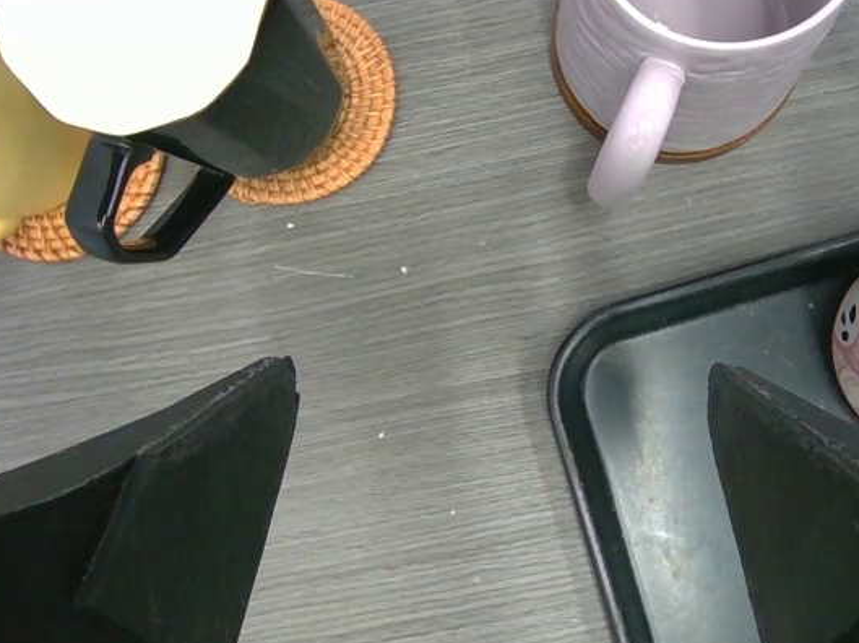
Query: How far laterally do the gripper fingers have to travel to be aligned with the black-sided mug at pixel (159, 26)?
Result: left: 98 mm
Query: For the woven orange coaster at pixel (341, 159), what's the left/right correction for the gripper?
Result: left: 72 mm
Query: Need depth of the woven orange coaster at pixel (341, 159) from the camera.
Result: approx. 309 mm
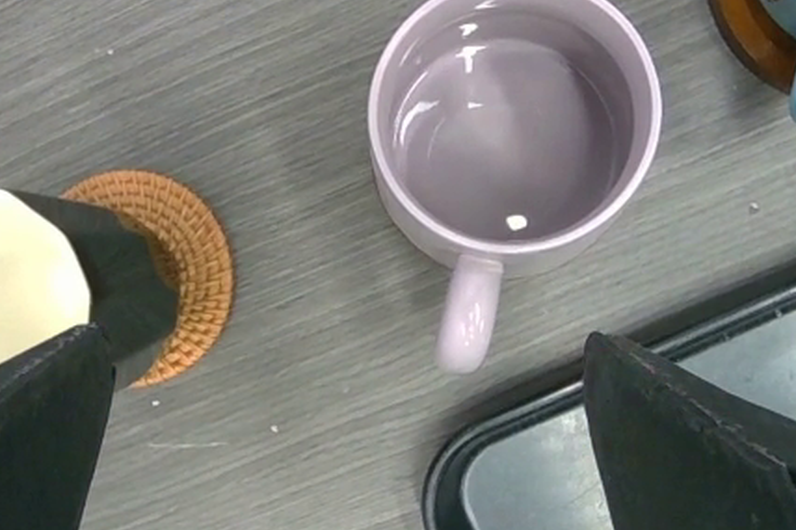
Query: How far laterally do the gripper fingers have to travel to be aligned with the white mug at pixel (514, 86)?
Result: right: 67 mm
Query: Need depth of the white mug at pixel (514, 86) from the camera.
Result: approx. 331 mm
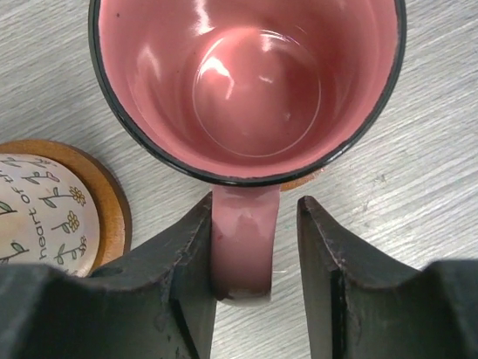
Query: How far laterally do the gripper fingers have to travel to be aligned with the pink mug at pixel (248, 33)?
Result: left: 5 mm
Query: Need depth of the pink mug at pixel (248, 33) from the camera.
Result: approx. 164 mm
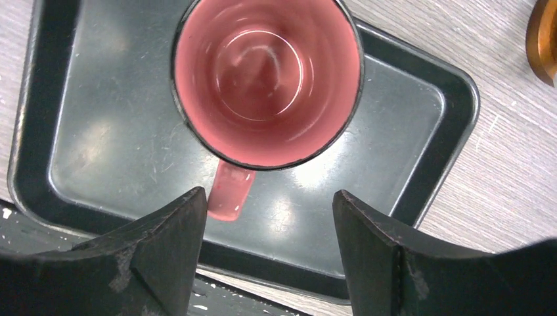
Query: How far laterally do the gripper fingers have to travel to be aligned with the black tray at pixel (109, 157)?
Result: left: 139 mm
Query: Need depth of the black tray at pixel (109, 157) from the camera.
Result: approx. 243 mm
